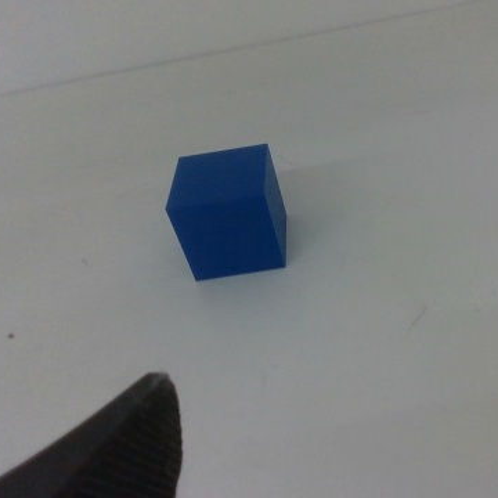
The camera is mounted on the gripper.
Please report the left/right offset of the blue cube from the gripper. (Unit: centimetres) Roughly is fine. left by 6
How far is it, along the gripper's heading, from the fingertips to the blue cube in centimetres? Roughly is fine. Leave out the unit. 20
